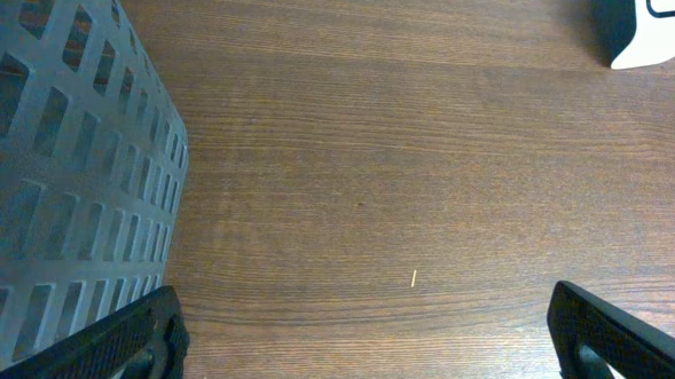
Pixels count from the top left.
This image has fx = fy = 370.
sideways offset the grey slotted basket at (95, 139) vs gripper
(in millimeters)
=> 139 mm left, approximately.
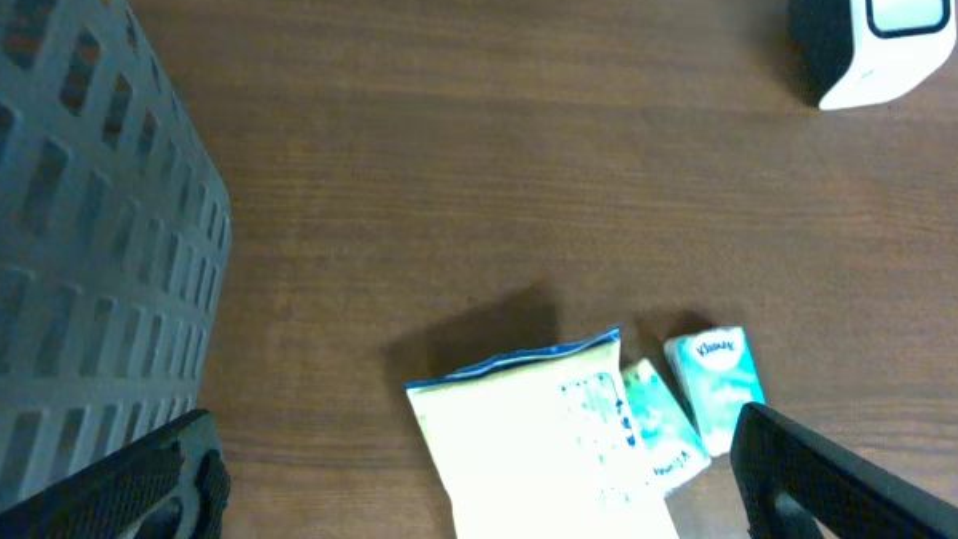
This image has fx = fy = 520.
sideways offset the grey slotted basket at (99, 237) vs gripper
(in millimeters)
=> 139 mm left, approximately.
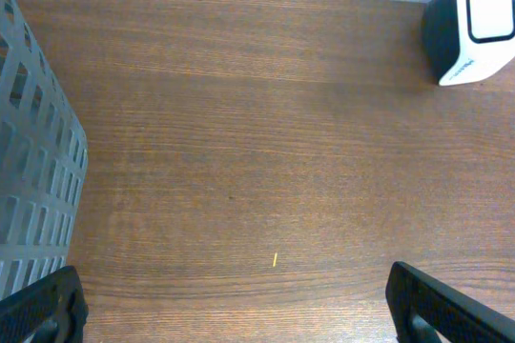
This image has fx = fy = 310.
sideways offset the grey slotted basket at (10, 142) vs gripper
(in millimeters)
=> 138 mm left, approximately.
